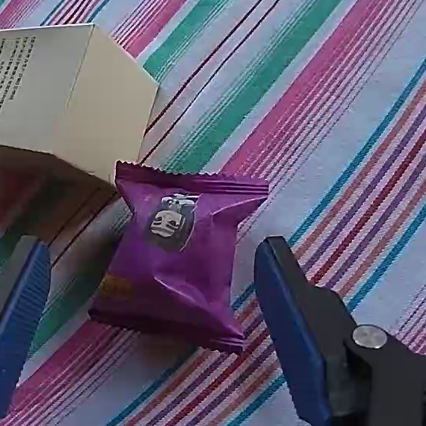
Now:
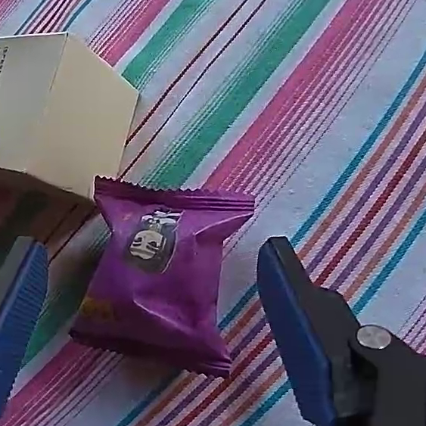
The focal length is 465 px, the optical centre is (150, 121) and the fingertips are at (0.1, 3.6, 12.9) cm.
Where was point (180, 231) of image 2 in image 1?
[198, 212]
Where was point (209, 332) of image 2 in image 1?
[223, 312]
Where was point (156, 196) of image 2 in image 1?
[175, 180]
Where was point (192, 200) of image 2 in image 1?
[210, 183]
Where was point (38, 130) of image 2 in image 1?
[64, 117]
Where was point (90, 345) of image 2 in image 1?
[108, 323]
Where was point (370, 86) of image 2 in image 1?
[378, 81]
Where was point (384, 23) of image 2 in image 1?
[392, 22]
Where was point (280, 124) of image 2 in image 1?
[293, 115]
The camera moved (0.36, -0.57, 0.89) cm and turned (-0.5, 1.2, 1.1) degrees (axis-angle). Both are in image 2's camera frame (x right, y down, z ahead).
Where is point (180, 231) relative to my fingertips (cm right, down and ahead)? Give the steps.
Match in image 1: (198, 212)
Lens distortion: small
With the camera's turn undone = (198, 212) rotated by (0.5, -1.2, -1.1) degrees = (190, 207)
Parallax in y = 207 − 231 = -24 px
Pixels from centre = 207 − 121 = 86 px
Depth = (focal length × move down − pixels from centre × move ahead) / parallax = (465 × (-0.57) − 86 × 0.89) / (-24) = (-265.05 − 76.54) / (-24) = -341.59 / (-24) = 14.2 cm
Right of the camera = (x − centre x) × depth / focal length = (180 − 150) × 14.2 / 465 = 0.9 cm
Down from the camera = (y − centre y) × depth / focal length = (231 − 121) × 14.2 / 465 = 3.4 cm
Offset = (right, down, depth) − fingertips = (0.9, 3.4, 14.2) − (0.1, 3.6, 12.9) = (0.8, -0.2, 1.3) cm
If I closed now, would that point be between the fingertips? maybe
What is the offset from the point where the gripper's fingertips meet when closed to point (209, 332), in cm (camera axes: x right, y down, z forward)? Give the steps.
Match in image 1: (223, 312)
Lens distortion: too large to triangulate
Estimated depth ≈ 12.5 cm
Right of the camera ≈ 1.7 cm
Down from the camera ≈ 6.1 cm
Offset = (right, down, depth) − fingertips = (1.7, 6.1, 12.5) − (0.1, 3.6, 12.9) = (1.6, 2.5, -0.4) cm
If I closed now, would that point be between the fingertips? no
